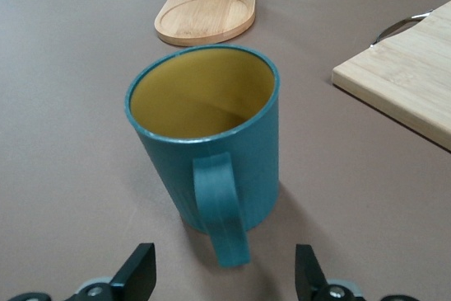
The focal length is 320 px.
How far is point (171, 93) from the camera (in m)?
0.202
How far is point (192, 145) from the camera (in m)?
0.141
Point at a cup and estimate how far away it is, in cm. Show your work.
Position in the image: (202, 106)
Edges: (179, 51), (268, 214)
Span in pixels = sqrt((268 - 179)^2 + (214 - 51)^2) = 186 px
True span ≈ 11.8 cm
Distance from the camera = focal length * true span / span in pixels = 320 * 11.8 / 186 = 20.3 cm
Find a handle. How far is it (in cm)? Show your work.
Position in the image: (215, 190)
Edges: (200, 215), (239, 207)
Span in pixels = sqrt((239 - 200)^2 + (215 - 207)^2) = 40 px
True span ≈ 1.7 cm
Distance from the camera = focal length * true span / span in pixels = 320 * 1.7 / 40 = 13.6 cm
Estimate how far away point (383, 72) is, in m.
0.291
